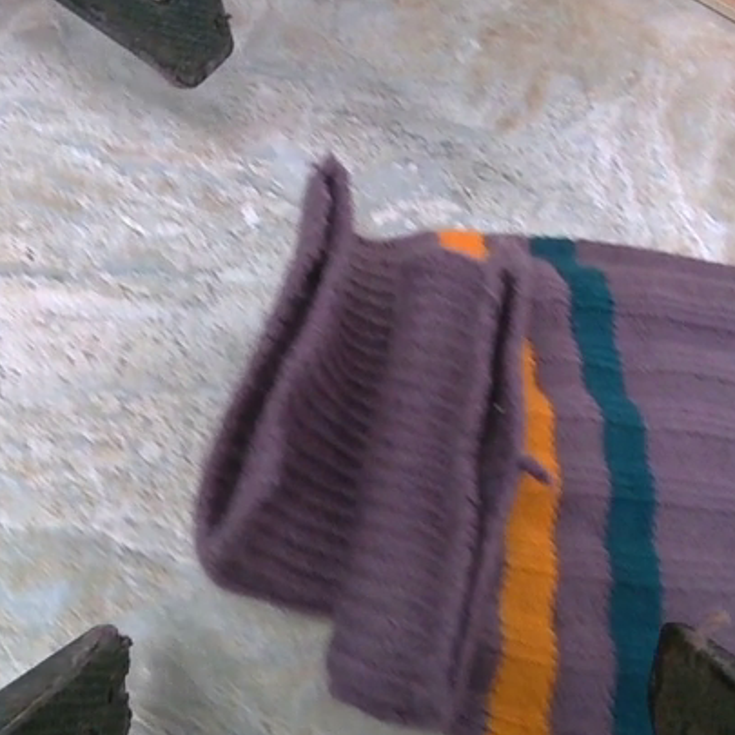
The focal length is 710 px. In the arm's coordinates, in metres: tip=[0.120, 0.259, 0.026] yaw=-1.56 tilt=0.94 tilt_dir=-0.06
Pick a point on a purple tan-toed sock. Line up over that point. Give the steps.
Purple tan-toed sock: at (503, 452)
Going straight down, the gripper lands at: (385, 673)
Gap right in the picture ≈ 0.019 m
Gap up in the picture ≈ 0.034 m
Picture right, in the arm's axes = (cos(yaw), sin(yaw)) = (cos(-1.56), sin(-1.56)) = (0.011, -1.000)
Picture up, in the arm's axes = (-sin(yaw), cos(yaw)) = (1.000, 0.011)
Move = gap right · picture right + gap up · picture up = 0.019 · (0.011, -1.000) + 0.034 · (1.000, 0.011) = (0.034, -0.019) m
Target = tip + move = (0.120, 0.259) + (0.034, -0.019) = (0.154, 0.240) m
Distance to move = √(0.034² + (-0.019)²) = 0.039 m
Lined up before moving (within 0.02 m)? 0.039 ≥ 0.02, so no
